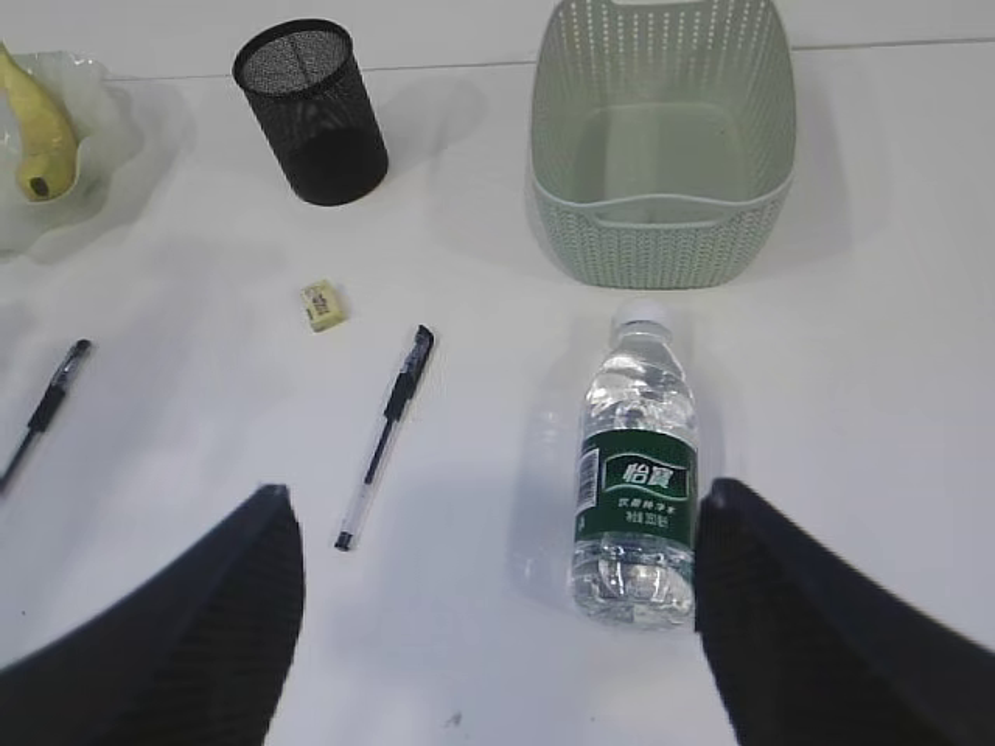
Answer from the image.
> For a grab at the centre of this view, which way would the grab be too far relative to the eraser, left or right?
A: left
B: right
B: right
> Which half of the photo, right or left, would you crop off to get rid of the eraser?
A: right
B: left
B: left
